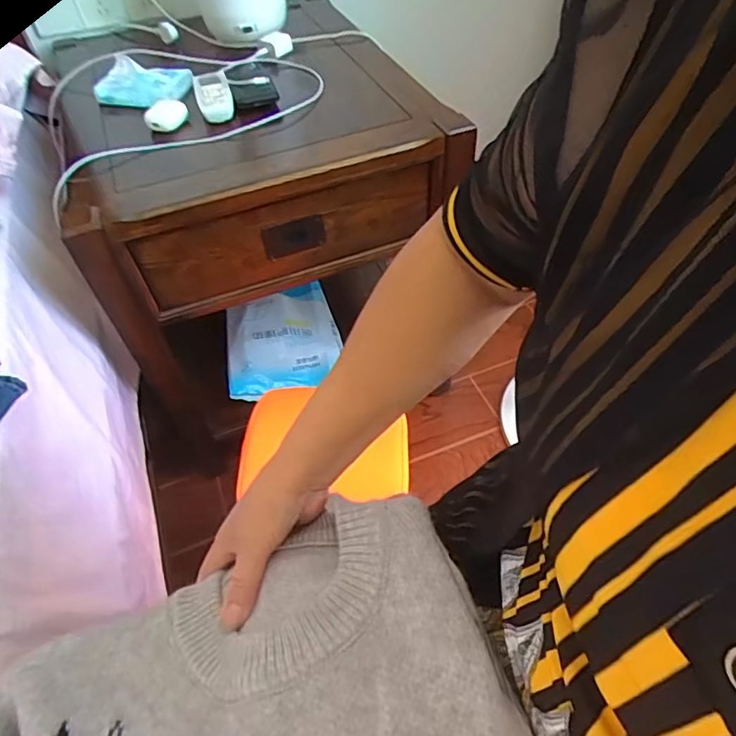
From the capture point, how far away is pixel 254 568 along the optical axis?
0.378 meters

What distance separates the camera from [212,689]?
1.075ft

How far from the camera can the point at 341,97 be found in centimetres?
84.8

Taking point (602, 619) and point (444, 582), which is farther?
point (444, 582)

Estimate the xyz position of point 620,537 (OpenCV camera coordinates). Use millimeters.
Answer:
(89, 60, 189)

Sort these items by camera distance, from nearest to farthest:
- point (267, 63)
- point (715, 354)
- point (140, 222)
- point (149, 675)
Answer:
point (715, 354) < point (149, 675) < point (140, 222) < point (267, 63)

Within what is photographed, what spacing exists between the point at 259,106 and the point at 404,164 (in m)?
0.243

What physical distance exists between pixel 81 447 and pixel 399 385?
0.447 metres

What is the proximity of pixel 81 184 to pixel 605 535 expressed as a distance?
30.45 inches

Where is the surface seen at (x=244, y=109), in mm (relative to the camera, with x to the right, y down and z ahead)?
(-185, -387, 800)

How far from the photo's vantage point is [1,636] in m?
0.414

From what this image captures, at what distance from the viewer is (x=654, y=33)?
0.584 feet

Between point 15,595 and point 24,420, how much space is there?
18.9 cm

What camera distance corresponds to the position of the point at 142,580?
24.10 inches

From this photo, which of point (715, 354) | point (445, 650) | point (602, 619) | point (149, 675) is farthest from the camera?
point (149, 675)

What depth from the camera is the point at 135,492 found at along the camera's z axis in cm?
71.3

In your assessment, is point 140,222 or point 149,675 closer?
point 149,675

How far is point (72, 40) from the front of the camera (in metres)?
1.113

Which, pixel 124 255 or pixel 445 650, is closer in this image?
pixel 445 650

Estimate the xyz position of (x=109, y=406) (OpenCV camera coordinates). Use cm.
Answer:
(-36.1, 5.4, 74.6)

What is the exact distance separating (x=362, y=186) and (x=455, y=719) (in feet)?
2.110

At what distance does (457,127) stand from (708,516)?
695mm

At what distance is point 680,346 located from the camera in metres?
0.169
